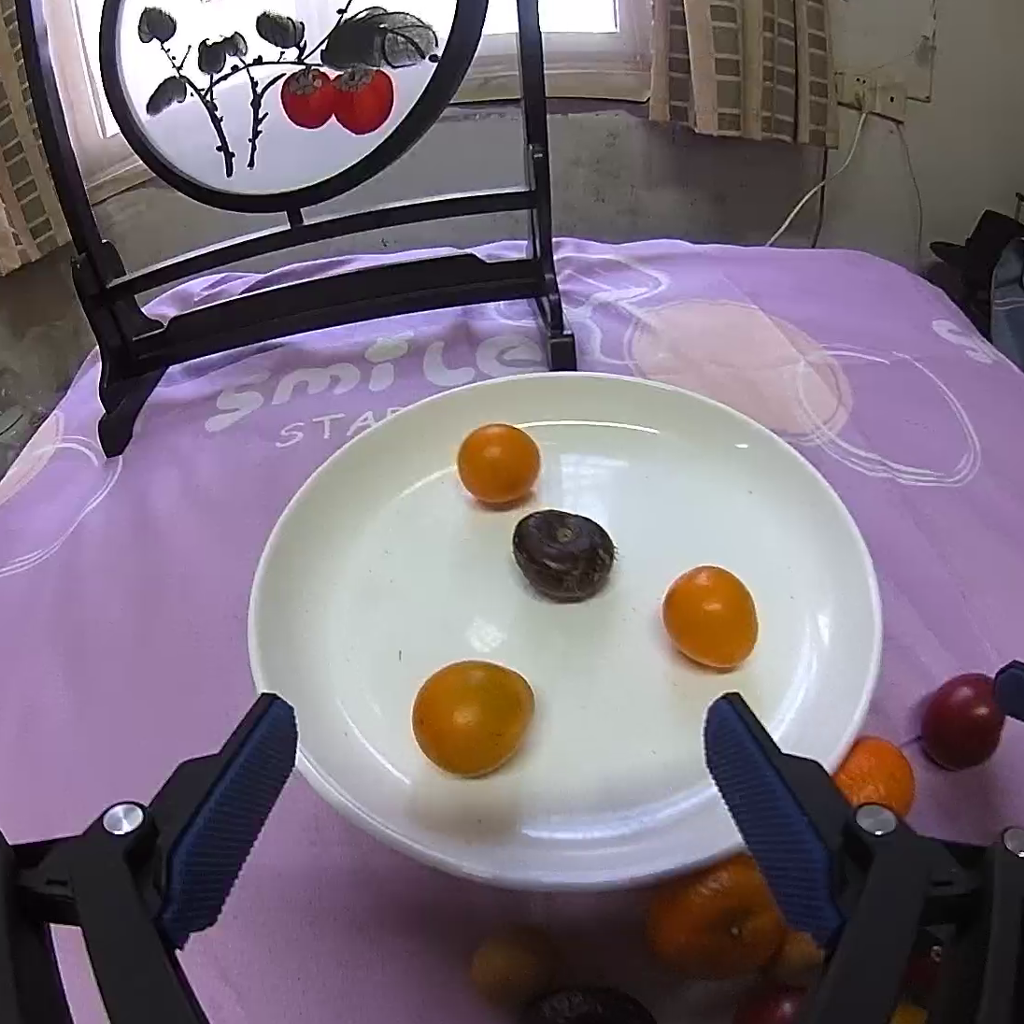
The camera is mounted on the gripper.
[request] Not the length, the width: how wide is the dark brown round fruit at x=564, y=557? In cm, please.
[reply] Probably around 4.2 centimeters.
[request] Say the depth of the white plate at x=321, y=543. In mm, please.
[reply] I'd say 255 millimeters.
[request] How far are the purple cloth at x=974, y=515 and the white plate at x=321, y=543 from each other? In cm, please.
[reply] About 36.0 centimeters, straight-line.
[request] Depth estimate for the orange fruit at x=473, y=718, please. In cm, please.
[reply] Maybe 17.7 centimeters.
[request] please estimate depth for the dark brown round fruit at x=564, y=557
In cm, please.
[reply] The dark brown round fruit at x=564, y=557 sits about 22.7 centimeters away.
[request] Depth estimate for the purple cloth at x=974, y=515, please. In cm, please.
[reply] 25.1 centimeters or so.
